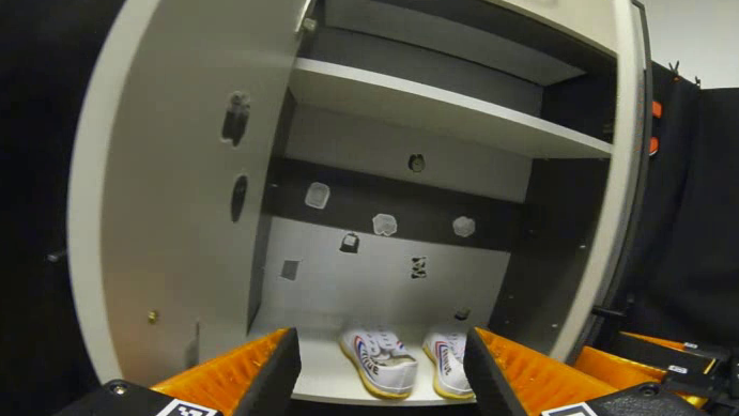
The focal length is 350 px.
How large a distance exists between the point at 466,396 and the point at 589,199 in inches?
14.88

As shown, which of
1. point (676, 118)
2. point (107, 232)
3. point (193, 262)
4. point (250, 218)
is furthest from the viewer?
point (676, 118)

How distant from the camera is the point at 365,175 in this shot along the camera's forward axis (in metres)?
0.599

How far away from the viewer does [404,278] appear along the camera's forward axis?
25.23 inches

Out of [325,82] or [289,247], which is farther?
[289,247]

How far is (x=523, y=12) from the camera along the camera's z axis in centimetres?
33.8

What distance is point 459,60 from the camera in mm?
619

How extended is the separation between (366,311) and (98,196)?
61.8 cm

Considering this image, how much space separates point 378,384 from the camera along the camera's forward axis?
15.40 inches

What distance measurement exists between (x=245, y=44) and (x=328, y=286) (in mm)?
535

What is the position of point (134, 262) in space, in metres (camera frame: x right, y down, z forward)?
(-0.083, 0.023, 0.099)

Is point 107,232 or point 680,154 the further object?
point 680,154

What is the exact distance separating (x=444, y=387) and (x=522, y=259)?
330 mm

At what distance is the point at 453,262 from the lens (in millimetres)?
647

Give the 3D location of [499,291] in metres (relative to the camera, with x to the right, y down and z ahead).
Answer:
(0.272, 0.205, 0.668)

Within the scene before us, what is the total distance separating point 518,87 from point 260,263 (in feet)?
2.139

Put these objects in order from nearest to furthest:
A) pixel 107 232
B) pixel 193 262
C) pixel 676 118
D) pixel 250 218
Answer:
pixel 107 232
pixel 193 262
pixel 250 218
pixel 676 118

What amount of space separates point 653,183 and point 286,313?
85.1 cm

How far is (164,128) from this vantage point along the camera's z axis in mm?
105

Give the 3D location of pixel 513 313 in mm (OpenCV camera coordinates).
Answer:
(276, 239, 595)

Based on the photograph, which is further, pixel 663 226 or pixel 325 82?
pixel 663 226

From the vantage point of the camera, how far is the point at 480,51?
538 mm

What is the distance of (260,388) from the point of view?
9.7 cm
